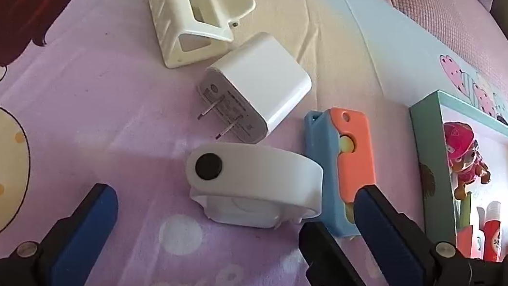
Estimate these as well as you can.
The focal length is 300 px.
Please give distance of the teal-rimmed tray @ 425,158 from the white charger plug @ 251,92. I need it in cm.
About 15.2 centimetres.
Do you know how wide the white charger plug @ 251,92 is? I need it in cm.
About 4.9 centimetres.
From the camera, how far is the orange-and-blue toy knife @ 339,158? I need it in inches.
About 5.6 inches.
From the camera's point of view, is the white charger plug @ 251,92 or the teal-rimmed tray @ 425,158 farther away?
The teal-rimmed tray.
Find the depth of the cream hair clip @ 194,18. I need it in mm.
About 142 millimetres.
